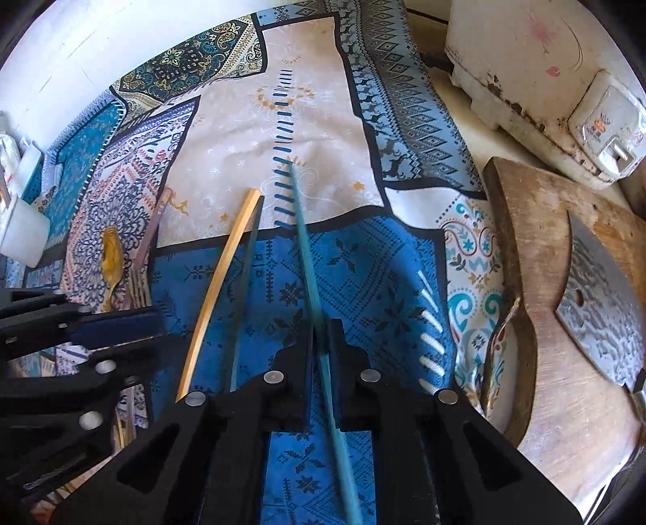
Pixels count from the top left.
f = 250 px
The teal chopstick at pixel (303,242) and the fork at pixel (139,283) are 4.9 inches apart.
Between the fork at pixel (139,283) and the point at (462,320), the one more in the foreground is the point at (462,320).
Between the spoon at pixel (112,261) and the point at (146,420), the one that lies farther from the camera is the spoon at pixel (112,261).
Relative to the camera, the teal chopstick at pixel (303,242) sits at a depth of 5.6 inches.
Looking at the point at (338,176) and the point at (198,72), the camera sits closer to the point at (338,176).
The point at (165,81) lies at a distance from the spoon at pixel (112,261) of about 11.0 inches.
Measured from the camera, the farther of the point at (137,429) and the point at (165,81) is the point at (165,81).
